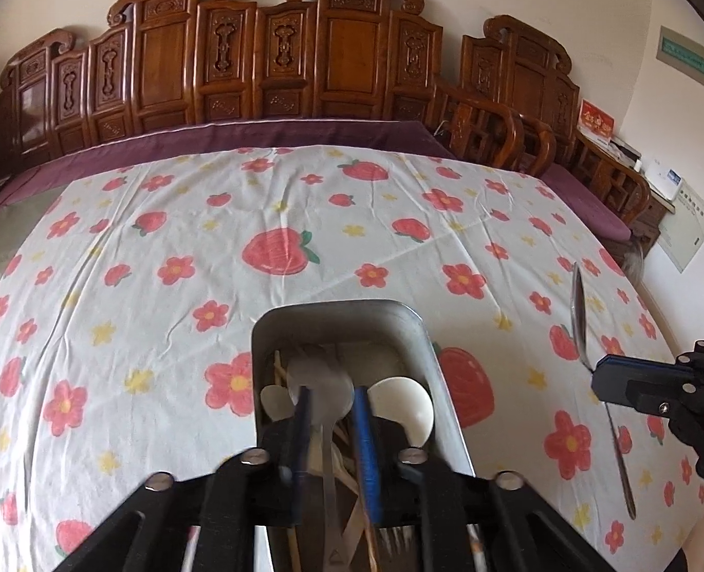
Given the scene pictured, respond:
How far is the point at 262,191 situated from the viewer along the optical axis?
42.6cm

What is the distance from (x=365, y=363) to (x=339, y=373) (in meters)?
0.024

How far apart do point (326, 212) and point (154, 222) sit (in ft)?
0.760

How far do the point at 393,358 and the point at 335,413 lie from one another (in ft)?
0.239

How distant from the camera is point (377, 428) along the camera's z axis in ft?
0.292

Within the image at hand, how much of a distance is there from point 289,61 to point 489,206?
0.924m

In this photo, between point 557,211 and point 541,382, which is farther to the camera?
point 557,211

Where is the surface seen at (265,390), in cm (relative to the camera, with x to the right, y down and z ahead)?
(-6.0, 7.3, 20.7)

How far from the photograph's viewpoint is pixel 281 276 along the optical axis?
314 millimetres

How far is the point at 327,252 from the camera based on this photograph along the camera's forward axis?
34.7 cm

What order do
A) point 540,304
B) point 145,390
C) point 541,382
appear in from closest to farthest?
point 145,390 < point 541,382 < point 540,304

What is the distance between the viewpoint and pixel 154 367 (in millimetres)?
223

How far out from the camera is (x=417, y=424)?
200 millimetres

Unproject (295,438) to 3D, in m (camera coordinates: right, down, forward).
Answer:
(-0.017, 0.047, 0.089)

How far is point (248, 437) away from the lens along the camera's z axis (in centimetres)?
20.0

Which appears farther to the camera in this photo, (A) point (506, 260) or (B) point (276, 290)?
(A) point (506, 260)

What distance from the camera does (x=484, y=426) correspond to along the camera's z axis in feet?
0.749

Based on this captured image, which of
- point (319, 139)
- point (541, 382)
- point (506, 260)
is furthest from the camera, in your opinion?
point (319, 139)

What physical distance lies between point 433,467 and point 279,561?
12.8cm

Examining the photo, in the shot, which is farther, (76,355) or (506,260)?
(506,260)

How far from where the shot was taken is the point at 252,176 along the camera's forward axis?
0.455 m

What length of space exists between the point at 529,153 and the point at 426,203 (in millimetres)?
662

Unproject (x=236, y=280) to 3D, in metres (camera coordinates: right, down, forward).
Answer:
(-0.116, -0.007, 0.302)
